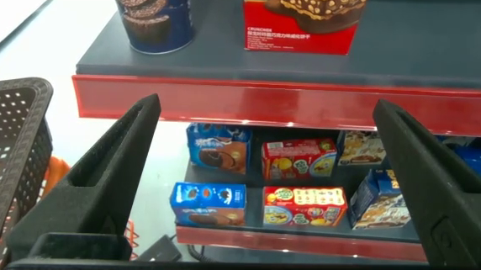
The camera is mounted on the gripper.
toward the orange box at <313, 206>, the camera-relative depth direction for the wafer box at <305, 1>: farther
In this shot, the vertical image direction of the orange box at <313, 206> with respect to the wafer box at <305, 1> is down.
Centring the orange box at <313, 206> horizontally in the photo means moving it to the left.
